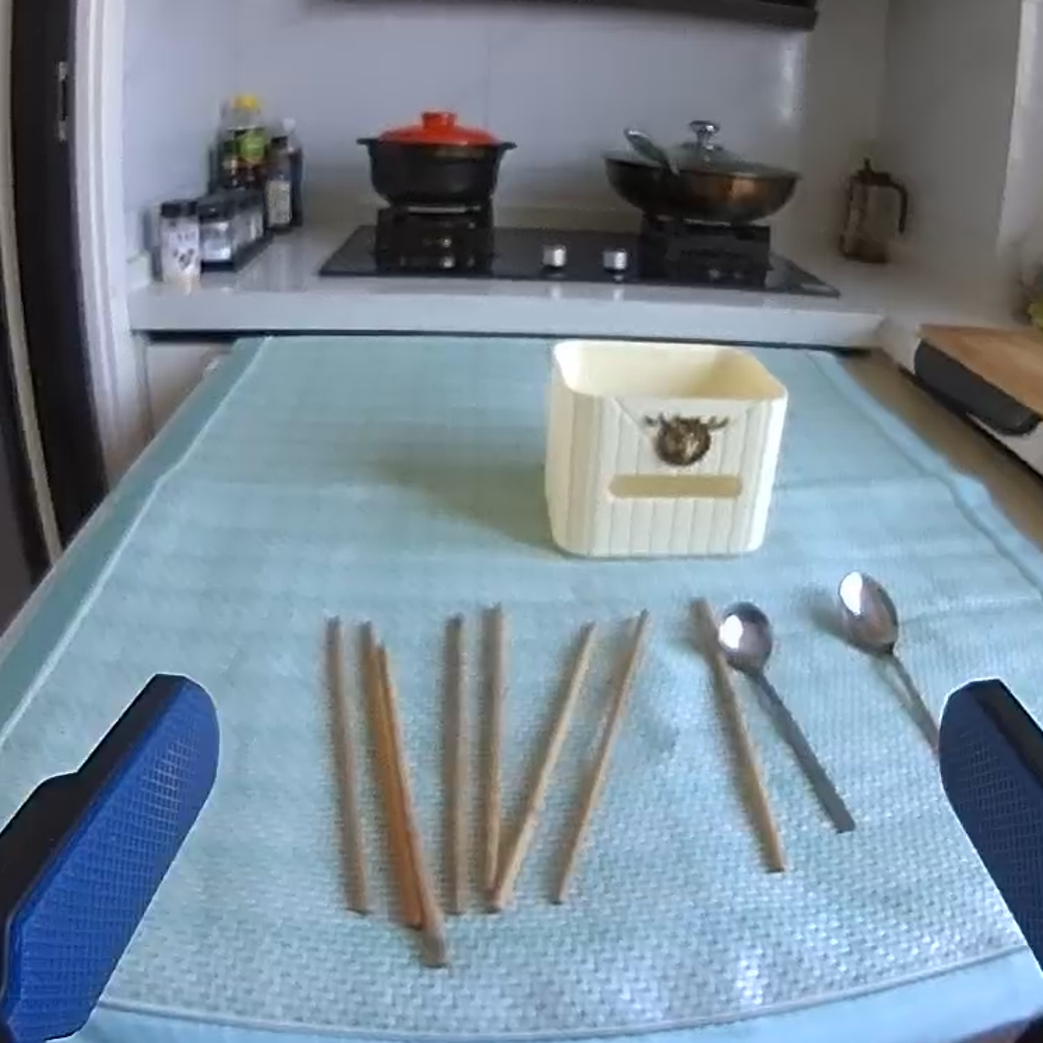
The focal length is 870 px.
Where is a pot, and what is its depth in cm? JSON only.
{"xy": [692, 179], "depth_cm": 122.4}
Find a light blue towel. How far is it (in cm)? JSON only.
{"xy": [367, 476], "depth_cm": 72.2}
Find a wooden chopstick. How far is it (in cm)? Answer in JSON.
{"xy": [615, 715], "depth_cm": 45.5}
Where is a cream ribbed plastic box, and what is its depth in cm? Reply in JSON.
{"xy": [662, 438], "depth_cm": 59.0}
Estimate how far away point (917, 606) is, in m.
0.583
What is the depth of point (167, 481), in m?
0.683
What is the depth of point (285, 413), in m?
0.843
